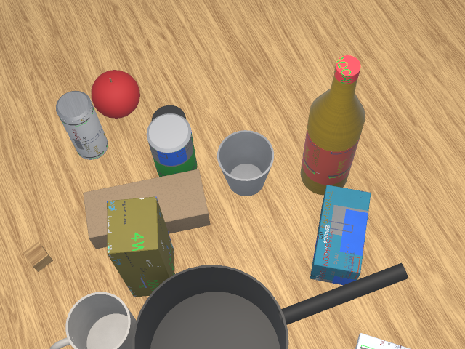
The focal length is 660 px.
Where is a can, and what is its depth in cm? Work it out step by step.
Location: (82, 124)
Edges: (67, 132), (97, 117)
Size in the image = √((97 - 67)² + (132 - 117)²) = 34 px
True size ≈ 5.0 cm
Distance = focal length · true size / size in the image = 660 · 5.0 / 34 = 97.1 cm
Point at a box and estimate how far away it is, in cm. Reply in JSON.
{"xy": [170, 194], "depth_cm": 100.1}
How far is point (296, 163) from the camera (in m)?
1.073
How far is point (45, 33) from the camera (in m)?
1.202
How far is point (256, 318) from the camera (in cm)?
96.2
